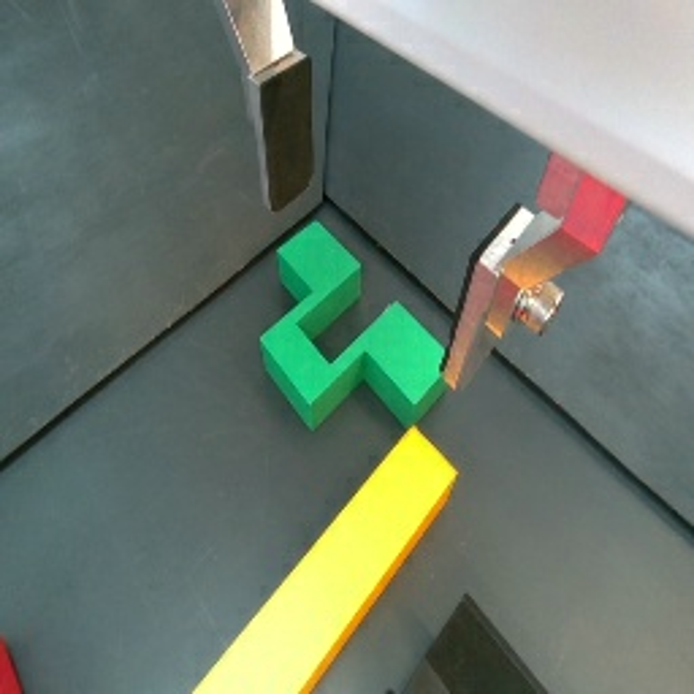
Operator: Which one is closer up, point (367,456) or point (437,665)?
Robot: Point (437,665).
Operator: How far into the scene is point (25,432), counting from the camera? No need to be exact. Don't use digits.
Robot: Three hundred thirteen millimetres.
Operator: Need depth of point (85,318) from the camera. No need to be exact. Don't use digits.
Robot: Three hundred twenty-three millimetres.
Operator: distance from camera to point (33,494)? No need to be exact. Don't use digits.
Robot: Three hundred millimetres.
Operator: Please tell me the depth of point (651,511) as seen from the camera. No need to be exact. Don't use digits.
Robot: Two hundred ninety-six millimetres.
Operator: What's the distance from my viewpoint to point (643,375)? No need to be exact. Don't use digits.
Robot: Two hundred eighty millimetres.
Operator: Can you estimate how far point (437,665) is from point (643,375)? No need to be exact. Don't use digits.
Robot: One hundred ninety-five millimetres.
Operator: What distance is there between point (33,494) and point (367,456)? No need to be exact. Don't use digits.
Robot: Two hundred forty millimetres.
